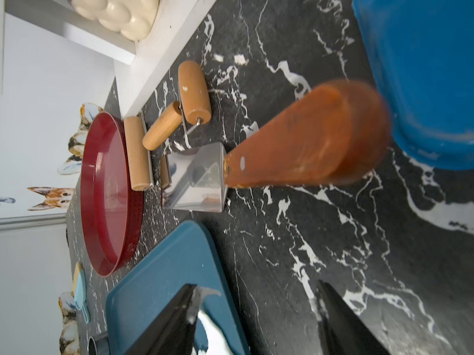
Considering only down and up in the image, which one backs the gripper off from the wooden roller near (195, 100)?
down
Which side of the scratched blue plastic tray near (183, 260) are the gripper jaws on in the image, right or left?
right
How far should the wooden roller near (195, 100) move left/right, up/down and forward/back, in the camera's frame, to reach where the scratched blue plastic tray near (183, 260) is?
left: 1.1 inches; down: 6.7 inches; forward: 1.8 inches
